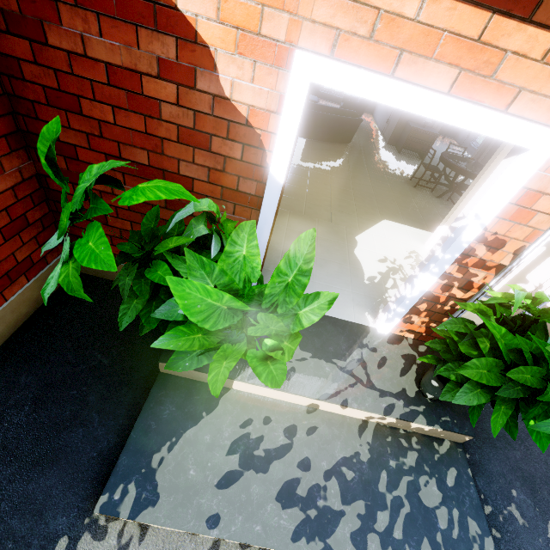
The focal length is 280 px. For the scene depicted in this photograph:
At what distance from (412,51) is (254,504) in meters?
3.14

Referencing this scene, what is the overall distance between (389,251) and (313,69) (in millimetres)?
3413

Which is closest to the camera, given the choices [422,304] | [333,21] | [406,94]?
[333,21]

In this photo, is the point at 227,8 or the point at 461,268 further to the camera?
the point at 461,268

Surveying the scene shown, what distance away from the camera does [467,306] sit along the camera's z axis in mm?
2232

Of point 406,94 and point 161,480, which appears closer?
point 406,94

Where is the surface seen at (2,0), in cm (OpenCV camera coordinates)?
(-164, -165, 166)

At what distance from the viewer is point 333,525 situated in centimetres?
204

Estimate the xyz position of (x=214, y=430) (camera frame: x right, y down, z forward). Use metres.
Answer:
(-0.51, 1.30, 2.30)

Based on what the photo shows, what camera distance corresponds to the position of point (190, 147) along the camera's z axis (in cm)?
210

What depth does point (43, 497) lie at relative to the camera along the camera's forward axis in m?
1.91

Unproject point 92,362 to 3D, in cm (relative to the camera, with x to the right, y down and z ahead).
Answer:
(-173, 83, 261)

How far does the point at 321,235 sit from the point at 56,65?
3463 mm

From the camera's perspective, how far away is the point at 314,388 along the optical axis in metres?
2.55

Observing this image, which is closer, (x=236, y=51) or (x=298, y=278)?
(x=298, y=278)

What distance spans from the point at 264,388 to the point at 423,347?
1971 millimetres

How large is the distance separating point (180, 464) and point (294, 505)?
3.01 feet

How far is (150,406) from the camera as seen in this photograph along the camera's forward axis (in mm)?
2318

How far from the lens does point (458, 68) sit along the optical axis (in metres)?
1.59

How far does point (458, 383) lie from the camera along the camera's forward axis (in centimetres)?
215

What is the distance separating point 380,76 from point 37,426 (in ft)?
11.5

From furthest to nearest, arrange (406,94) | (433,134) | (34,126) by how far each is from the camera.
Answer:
(433,134) → (34,126) → (406,94)

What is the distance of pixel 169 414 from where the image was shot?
2.31m
